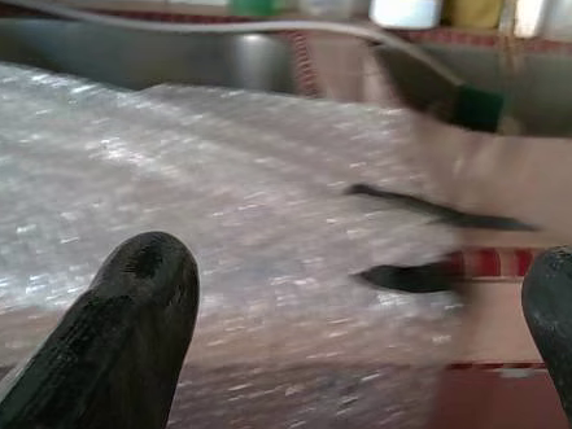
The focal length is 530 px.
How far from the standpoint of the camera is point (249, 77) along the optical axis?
0.68 meters

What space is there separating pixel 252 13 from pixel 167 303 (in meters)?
0.66

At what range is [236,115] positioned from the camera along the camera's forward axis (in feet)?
1.16

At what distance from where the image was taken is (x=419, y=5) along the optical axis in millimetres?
658

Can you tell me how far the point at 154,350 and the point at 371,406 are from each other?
22.4 centimetres

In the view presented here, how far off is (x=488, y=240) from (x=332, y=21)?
1.573 ft

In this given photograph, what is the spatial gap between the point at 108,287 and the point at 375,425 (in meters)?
0.25

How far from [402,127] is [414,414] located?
0.19 meters

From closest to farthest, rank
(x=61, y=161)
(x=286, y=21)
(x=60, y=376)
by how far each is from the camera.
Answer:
(x=60, y=376) → (x=61, y=161) → (x=286, y=21)

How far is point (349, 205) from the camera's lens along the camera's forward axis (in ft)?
0.88

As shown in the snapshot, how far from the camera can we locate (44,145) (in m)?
0.29

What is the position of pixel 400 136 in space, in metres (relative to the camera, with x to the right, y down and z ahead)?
(0.076, -0.051, 0.342)

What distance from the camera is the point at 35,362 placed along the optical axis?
0.211 ft

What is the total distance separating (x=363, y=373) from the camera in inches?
10.22

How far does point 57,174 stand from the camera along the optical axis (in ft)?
0.92

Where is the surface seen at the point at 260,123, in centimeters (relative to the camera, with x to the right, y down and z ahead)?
(-1.6, -5.9, 34.9)

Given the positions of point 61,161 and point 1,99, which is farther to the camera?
point 1,99

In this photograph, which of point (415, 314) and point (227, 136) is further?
point (227, 136)

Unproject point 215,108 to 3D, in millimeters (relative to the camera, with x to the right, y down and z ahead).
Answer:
(-46, -71, 357)

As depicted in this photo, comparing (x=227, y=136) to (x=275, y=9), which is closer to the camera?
(x=227, y=136)

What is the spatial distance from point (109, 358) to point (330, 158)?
0.26 meters

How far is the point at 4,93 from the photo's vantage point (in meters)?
0.33

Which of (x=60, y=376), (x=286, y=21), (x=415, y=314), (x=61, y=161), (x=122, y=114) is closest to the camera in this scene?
(x=60, y=376)
